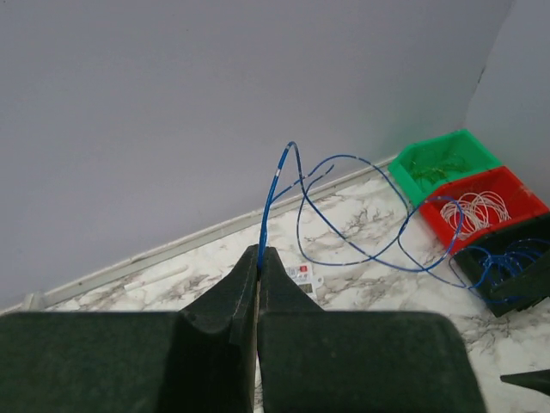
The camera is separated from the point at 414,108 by 72 centimeters.
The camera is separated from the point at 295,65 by 53 centimeters.
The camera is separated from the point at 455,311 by 58 centimeters.
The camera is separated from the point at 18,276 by 62 centimeters.
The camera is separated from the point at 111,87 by 44 centimeters.
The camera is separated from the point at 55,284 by 67 centimeters.
